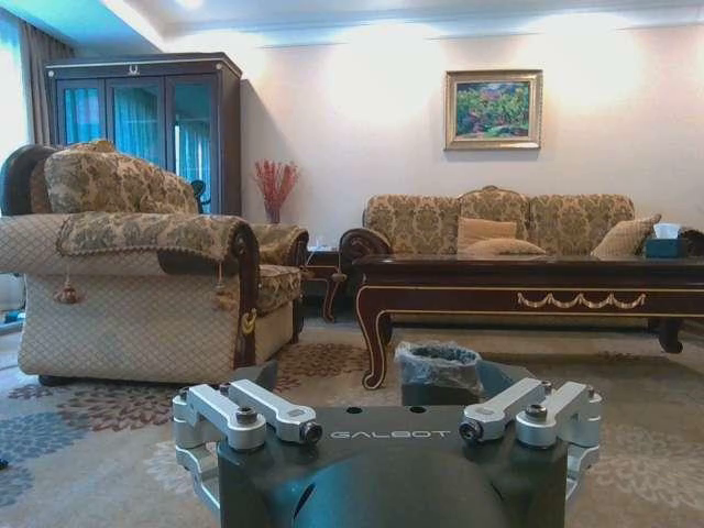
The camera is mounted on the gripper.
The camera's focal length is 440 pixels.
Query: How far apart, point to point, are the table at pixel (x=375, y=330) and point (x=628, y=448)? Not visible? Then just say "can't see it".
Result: 0.89 m
